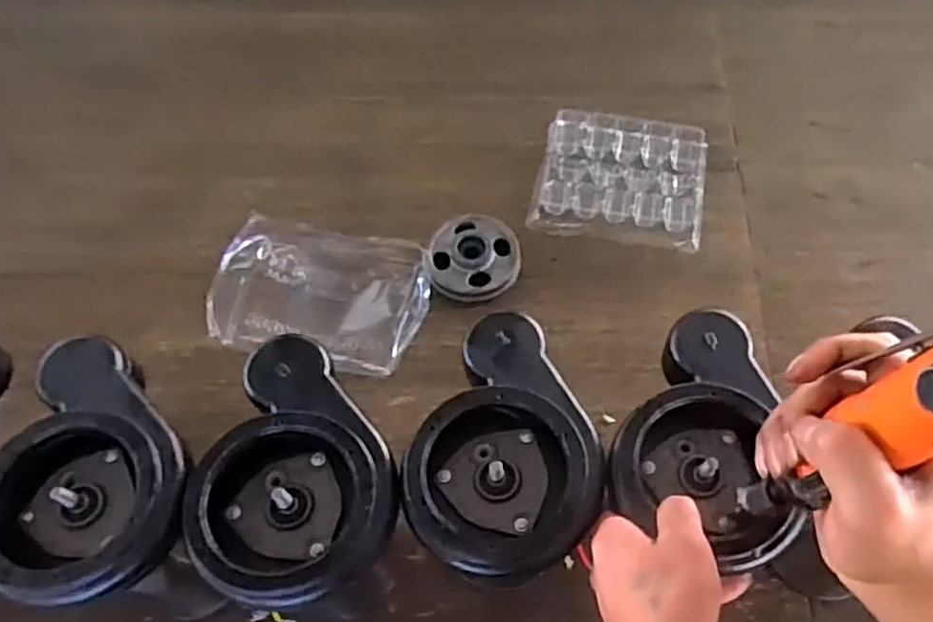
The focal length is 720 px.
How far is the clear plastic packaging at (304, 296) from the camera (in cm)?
67.9
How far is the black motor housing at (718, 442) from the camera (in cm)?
45.8
